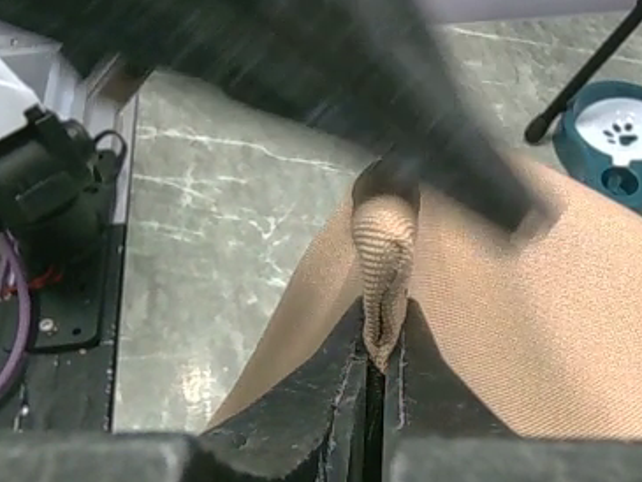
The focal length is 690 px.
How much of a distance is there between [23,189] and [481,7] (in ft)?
1.78

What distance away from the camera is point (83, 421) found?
52.0 cm

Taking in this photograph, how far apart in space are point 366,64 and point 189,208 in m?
0.55

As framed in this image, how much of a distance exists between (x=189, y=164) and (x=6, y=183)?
0.653 feet

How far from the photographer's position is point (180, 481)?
0.03 metres

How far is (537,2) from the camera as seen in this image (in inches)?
31.03

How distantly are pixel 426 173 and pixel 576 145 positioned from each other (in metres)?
0.55

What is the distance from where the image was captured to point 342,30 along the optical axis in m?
0.10

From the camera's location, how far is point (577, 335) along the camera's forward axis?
17.2cm

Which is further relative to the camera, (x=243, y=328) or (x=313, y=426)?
(x=243, y=328)

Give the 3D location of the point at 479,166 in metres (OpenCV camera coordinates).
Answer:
(0.025, -0.012, 0.106)

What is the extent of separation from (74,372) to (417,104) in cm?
49.8

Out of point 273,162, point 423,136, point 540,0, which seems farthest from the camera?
point 540,0

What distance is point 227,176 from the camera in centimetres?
65.0

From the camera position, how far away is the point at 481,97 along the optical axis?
0.69 metres

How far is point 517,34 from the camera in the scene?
74.8 cm

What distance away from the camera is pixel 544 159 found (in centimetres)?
63.9

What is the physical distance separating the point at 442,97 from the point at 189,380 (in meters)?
0.47

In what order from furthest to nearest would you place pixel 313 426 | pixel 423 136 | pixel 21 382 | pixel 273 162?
pixel 273 162
pixel 21 382
pixel 423 136
pixel 313 426

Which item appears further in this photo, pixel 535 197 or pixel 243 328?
pixel 243 328

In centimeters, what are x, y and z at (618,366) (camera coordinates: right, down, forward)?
(7.5, 3.2, 16.6)

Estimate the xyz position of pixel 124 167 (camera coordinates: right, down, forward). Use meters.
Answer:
(-0.179, -0.068, 0.663)
